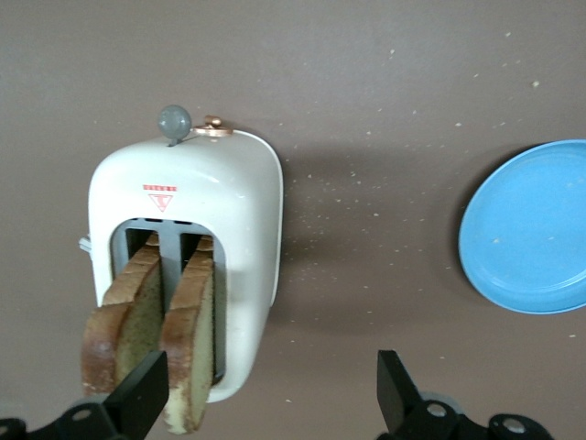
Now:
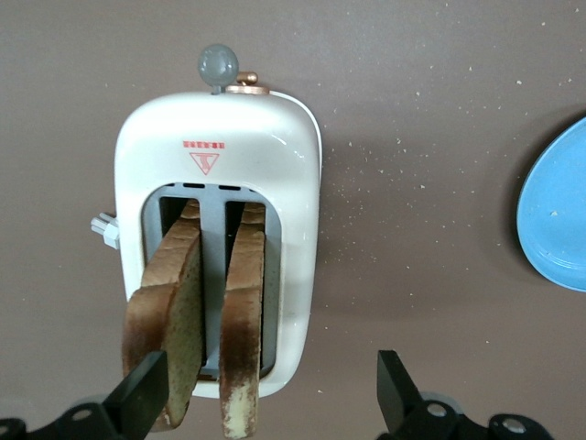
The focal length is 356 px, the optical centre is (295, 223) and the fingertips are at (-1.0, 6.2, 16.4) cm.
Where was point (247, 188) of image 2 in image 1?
[197, 223]
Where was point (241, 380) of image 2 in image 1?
[175, 383]
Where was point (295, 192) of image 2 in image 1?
[237, 227]
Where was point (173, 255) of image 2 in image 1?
[131, 278]
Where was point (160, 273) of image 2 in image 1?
[118, 294]
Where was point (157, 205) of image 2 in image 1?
[123, 235]
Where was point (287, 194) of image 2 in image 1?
[229, 229]
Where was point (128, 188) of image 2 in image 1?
[100, 221]
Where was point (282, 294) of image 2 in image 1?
[228, 312]
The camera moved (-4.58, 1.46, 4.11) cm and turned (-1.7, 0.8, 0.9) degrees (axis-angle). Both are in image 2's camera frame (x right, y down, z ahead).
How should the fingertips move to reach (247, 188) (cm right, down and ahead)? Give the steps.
In image 1: (197, 223)
Lens distortion: small
With the camera's turn undone = (197, 223) rotated by (1.7, -0.8, -0.9) degrees = (192, 214)
Disparity in x = 192 - 247 = -55 px
Pixels from centre = 192 - 295 = -103 px
Depth = (focal length × move right - pixels from centre × move ahead) / disparity = (356 × (-4.58) - (-103) × 4.11) / (-55) = (-1630.48 - (-423.33)) / (-55) = -1207.15 / (-55) = 21.9 cm
Right of the camera = (x - centre x) × depth / focal length = (247 - 295) × 21.9 / 356 = -3.0 cm
Down from the camera = (y - centre y) × depth / focal length = (188 - 223) × 21.9 / 356 = -2.2 cm
From the fingertips = (right, down, depth) - fingertips = (-3.0, -2.2, 21.9) - (-1.0, 6.2, 16.4) = (-2.0, -8.4, 5.5) cm
Between the fingers? no
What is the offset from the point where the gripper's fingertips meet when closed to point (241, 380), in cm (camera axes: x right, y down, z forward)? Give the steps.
In image 1: (175, 383)
Lens distortion: small
With the camera's turn undone = (175, 383) rotated by (1.7, -0.8, -0.9) degrees = (173, 373)
Disparity in x = 173 - 241 = -68 px
Pixels from centre = 173 - 295 = -122 px
Depth = (focal length × move right - pixels from centre × move ahead) / disparity = (356 × (-4.58) - (-122) × 4.11) / (-68) = (-1630.48 - (-501.42)) / (-68) = -1129.06 / (-68) = 16.6 cm
Right of the camera = (x - centre x) × depth / focal length = (241 - 295) × 16.6 / 356 = -2.5 cm
Down from the camera = (y - centre y) × depth / focal length = (380 - 223) × 16.6 / 356 = 7.3 cm
From the fingertips = (right, down, depth) - fingertips = (-2.5, 7.3, 16.6) - (-1.0, 6.2, 16.4) = (-1.5, 1.1, 0.2) cm
Between the fingers? maybe
